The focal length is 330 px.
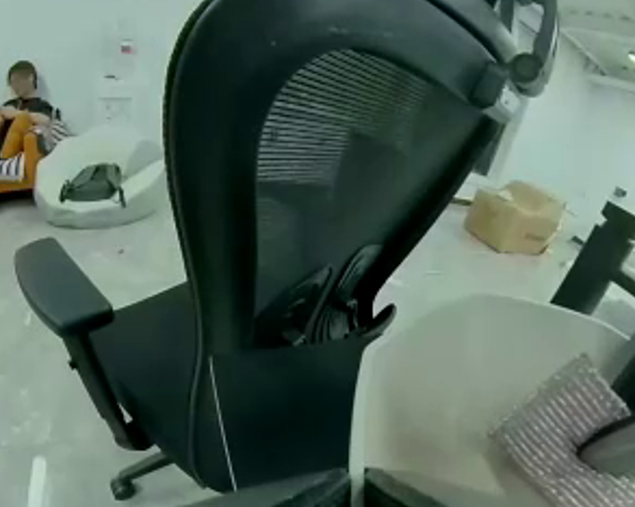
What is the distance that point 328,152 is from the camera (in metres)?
0.223

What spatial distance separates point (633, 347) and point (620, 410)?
0.048m

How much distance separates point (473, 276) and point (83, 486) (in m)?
2.572

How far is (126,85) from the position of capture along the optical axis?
231.6 centimetres

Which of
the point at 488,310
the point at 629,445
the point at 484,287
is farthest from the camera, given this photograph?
the point at 484,287

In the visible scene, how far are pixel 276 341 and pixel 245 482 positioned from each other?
266 millimetres

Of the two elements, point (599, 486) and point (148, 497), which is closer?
point (599, 486)

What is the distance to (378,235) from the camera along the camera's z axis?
1.618 feet

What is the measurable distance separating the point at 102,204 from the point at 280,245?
7.038ft

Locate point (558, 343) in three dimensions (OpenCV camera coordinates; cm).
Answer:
(17.8, 6.2, 19.7)

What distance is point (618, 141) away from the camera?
11.591 ft

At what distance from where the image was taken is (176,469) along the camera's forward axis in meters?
0.809

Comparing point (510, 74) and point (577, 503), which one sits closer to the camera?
point (577, 503)

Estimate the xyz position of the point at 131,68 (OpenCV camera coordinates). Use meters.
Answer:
(-1.433, -1.455, 2.282)

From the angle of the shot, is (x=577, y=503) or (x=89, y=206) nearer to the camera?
(x=577, y=503)

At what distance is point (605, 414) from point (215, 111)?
0.896 ft

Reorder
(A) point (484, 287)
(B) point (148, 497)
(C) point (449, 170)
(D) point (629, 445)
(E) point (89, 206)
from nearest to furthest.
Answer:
(D) point (629, 445) < (C) point (449, 170) < (B) point (148, 497) < (E) point (89, 206) < (A) point (484, 287)

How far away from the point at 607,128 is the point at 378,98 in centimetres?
565.2

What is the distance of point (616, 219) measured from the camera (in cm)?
27.3

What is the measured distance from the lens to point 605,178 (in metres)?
3.703

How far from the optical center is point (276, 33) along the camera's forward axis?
13.0 centimetres

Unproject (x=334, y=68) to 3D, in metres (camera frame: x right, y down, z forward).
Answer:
(0.007, -0.095, 0.161)

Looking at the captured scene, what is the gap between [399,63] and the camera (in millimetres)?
183
